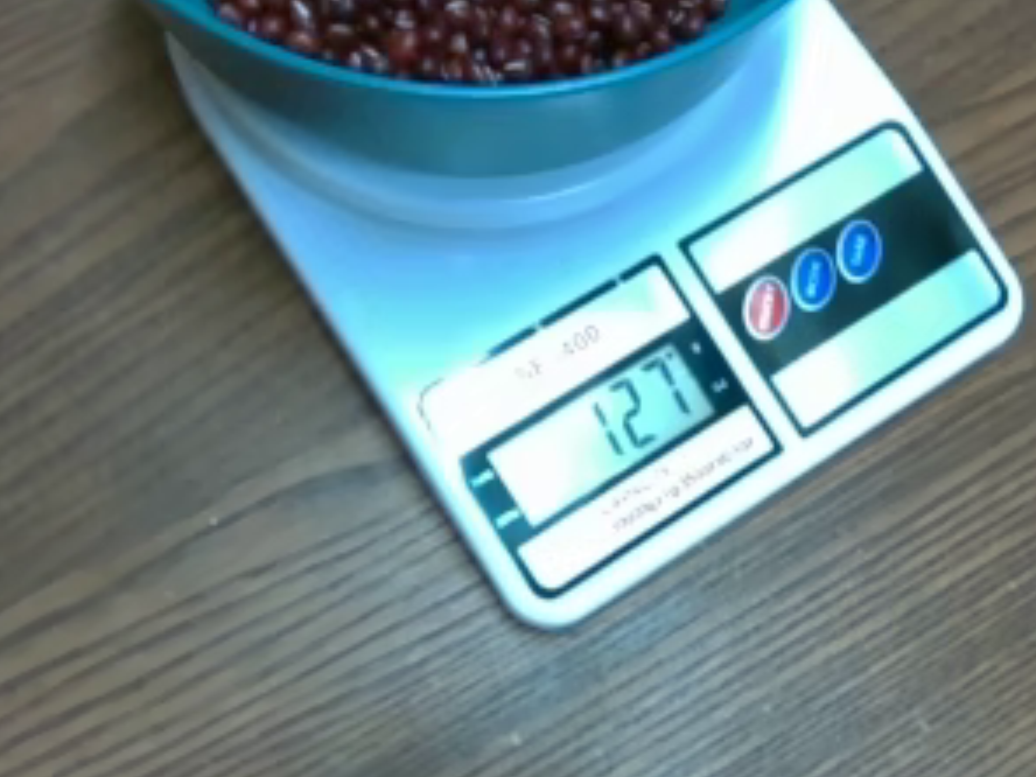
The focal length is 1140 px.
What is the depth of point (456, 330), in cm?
26.2
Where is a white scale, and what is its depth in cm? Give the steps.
Position in the image: (638, 323)
Opposite edges: (349, 351), (851, 32)
Size in the image = sqrt((851 - 349)^2 + (351 - 32)^2) = 595 px
Real size: about 15.0 cm
Depth = focal length * real size / size in the image = 1140 * 15.0 / 595 = 28.7 cm
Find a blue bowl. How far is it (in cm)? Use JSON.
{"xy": [439, 127], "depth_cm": 20.3}
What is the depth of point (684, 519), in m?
0.26
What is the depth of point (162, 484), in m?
0.27
